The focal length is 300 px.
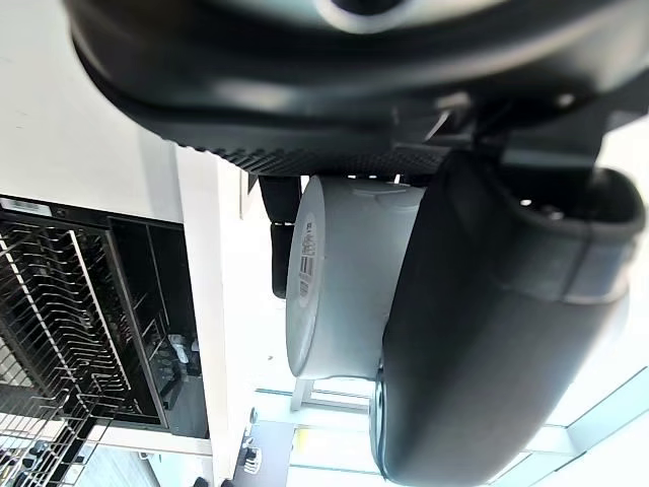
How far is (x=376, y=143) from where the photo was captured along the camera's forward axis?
0.057 meters

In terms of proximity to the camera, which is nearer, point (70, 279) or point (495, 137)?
point (495, 137)

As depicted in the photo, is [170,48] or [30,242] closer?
[170,48]

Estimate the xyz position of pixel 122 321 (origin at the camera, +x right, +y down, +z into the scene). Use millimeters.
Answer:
(-364, 104, 506)

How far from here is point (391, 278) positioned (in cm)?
7.6

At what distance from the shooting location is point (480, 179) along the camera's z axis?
46 mm

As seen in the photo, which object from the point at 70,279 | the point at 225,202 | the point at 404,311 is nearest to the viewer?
the point at 404,311

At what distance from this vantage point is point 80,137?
30.4 centimetres

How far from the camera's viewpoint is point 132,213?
1.157 feet

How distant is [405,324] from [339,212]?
0.035 metres

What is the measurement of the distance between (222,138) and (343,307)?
1.88 inches

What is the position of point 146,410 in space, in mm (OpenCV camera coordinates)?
(-428, 336, 670)

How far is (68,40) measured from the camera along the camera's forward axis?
253 millimetres

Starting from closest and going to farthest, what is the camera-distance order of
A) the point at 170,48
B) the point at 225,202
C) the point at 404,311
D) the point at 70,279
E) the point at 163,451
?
the point at 170,48 → the point at 404,311 → the point at 225,202 → the point at 70,279 → the point at 163,451

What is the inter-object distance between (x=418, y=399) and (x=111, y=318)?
23.56 inches

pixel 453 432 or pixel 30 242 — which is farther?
pixel 30 242

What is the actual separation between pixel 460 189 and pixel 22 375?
2.832 ft

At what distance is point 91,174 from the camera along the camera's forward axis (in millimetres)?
328

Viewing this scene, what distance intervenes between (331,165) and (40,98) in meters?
0.365

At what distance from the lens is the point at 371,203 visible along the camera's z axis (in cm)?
8.6

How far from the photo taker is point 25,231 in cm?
39.4

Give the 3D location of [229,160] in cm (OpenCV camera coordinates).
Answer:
(-2.9, -2.6, 8.0)

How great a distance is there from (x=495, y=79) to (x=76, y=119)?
391mm
